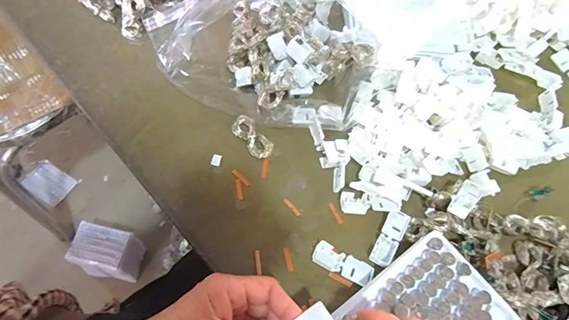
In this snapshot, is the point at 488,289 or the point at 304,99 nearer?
the point at 488,289

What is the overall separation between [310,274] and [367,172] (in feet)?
0.392

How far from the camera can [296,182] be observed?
1.256ft

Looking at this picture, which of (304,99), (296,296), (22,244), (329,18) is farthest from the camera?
(22,244)

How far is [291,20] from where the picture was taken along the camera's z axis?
0.420 meters

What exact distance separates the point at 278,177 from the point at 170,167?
0.361 ft

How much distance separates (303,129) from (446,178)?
15.9 centimetres

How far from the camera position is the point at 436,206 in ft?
1.247

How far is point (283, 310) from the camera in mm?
288

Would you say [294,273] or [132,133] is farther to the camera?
[132,133]

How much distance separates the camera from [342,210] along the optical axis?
1.223ft

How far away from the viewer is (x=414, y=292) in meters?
0.321

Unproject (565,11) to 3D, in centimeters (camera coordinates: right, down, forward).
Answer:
(36.9, -19.7, 51.9)

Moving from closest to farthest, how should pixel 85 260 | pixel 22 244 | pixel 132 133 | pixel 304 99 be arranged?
pixel 132 133, pixel 304 99, pixel 85 260, pixel 22 244

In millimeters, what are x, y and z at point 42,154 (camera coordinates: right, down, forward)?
(-726, -17, 1048)

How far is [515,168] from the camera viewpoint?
41.4cm

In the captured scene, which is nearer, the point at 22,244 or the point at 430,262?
the point at 430,262

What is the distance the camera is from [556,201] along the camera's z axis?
41.9 centimetres

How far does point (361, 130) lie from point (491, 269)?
0.173 meters

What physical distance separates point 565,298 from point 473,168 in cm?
13.9

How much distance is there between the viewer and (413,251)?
0.347m

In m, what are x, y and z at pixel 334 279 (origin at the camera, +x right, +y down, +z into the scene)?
(0.044, 0.109, 0.344)

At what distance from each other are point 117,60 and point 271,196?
238 millimetres
